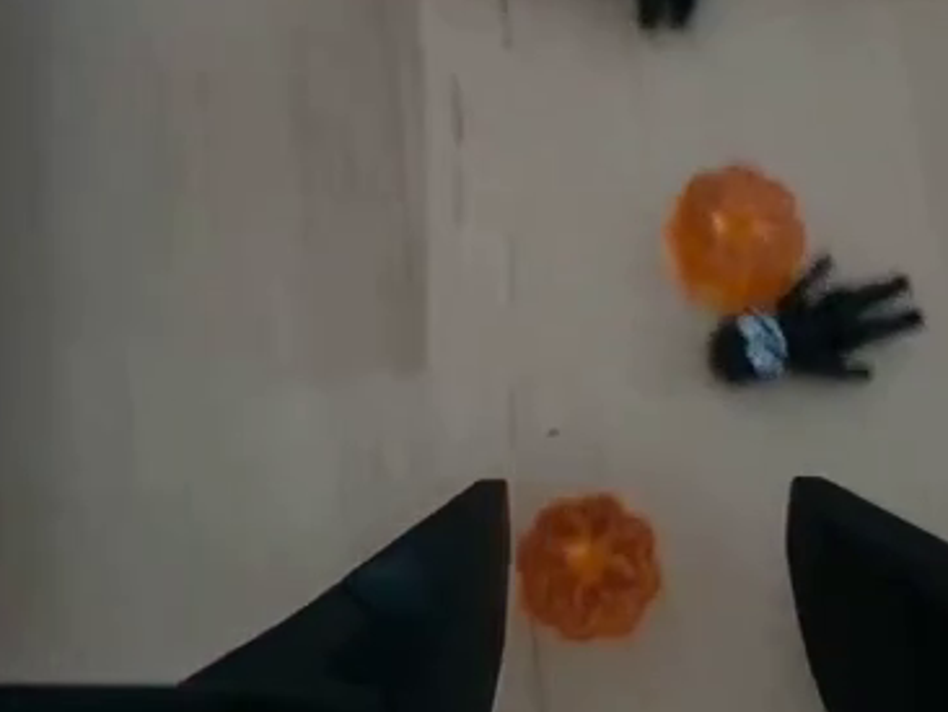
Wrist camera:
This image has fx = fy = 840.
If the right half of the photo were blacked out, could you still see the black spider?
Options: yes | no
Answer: no
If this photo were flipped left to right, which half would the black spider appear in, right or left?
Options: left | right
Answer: left
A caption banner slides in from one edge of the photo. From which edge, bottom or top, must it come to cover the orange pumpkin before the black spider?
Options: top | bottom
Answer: bottom
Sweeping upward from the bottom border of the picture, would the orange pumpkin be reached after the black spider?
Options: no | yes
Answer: no
